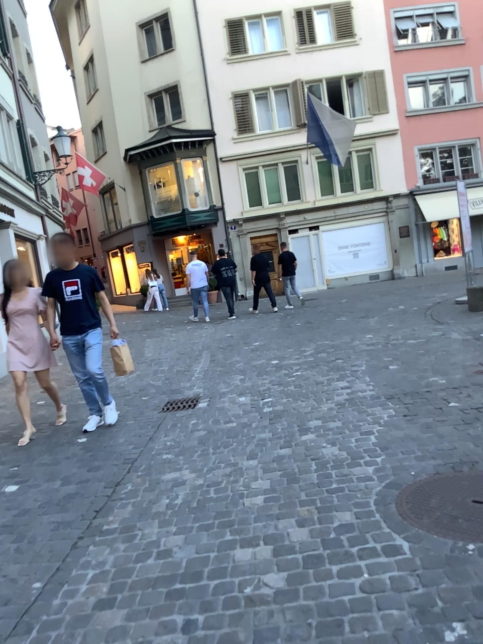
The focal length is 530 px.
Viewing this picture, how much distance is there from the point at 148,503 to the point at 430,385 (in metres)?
2.55

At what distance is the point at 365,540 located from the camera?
7.47ft

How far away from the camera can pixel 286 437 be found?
12.4ft

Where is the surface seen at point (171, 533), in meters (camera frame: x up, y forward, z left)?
(-1.09, 2.66, 0.34)

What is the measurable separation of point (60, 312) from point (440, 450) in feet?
10.7

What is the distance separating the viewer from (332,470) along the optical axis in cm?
306

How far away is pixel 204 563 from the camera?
7.64ft

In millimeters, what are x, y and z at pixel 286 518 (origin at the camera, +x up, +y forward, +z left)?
(-990, 2604, -226)

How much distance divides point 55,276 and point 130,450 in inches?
66.4

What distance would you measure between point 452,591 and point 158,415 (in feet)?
11.4

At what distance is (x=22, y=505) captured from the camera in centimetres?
327

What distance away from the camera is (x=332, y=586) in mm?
2014

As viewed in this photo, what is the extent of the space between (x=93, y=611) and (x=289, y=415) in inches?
96.0

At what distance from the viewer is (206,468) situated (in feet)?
11.4

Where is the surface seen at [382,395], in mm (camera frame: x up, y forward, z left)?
(-654, 4375, -1162)

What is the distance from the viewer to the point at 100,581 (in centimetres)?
233

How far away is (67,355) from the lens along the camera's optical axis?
4.80m

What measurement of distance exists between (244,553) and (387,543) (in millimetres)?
618
